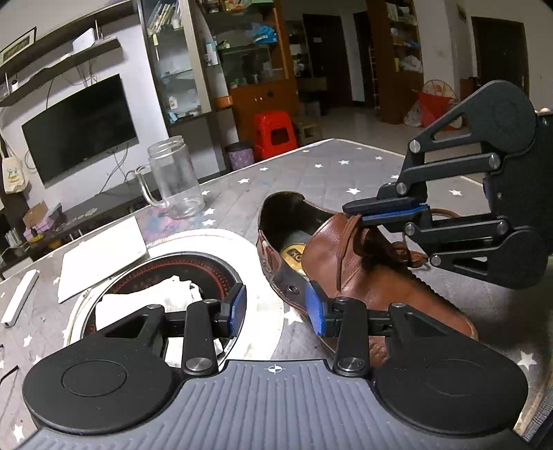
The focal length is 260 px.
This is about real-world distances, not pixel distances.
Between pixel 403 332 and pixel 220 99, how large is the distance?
89.59 inches

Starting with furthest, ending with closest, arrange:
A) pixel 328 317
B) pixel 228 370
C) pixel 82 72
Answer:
1. pixel 82 72
2. pixel 328 317
3. pixel 228 370

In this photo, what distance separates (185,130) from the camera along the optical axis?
6.676ft

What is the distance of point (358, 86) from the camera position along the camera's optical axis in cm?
419.1

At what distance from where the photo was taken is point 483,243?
0.403ft

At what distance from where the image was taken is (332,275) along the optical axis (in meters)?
0.189

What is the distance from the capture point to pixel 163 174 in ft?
1.370

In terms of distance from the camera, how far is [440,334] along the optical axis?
0.218 feet

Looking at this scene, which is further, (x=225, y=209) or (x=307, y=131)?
(x=307, y=131)

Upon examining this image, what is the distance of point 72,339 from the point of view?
0.798 ft

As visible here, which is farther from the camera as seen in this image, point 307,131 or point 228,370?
point 307,131

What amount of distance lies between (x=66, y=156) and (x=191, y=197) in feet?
6.839

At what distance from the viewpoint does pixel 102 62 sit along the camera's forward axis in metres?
1.440

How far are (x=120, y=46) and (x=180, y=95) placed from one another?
2.577 ft

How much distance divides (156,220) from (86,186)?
203.7cm

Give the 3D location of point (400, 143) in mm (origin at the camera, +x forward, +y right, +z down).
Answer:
(2574, 1422, -947)

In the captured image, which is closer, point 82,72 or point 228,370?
point 228,370

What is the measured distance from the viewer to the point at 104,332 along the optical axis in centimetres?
6.6

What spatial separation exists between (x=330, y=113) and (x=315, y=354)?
461.8cm

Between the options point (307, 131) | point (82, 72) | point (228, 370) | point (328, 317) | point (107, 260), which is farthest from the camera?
point (307, 131)

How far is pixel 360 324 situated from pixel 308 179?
0.448 meters

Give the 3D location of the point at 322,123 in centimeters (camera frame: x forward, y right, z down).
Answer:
(369.2, 72.4, -159.9)

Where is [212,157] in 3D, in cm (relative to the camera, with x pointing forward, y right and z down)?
(227.1, -57.8, -64.1)
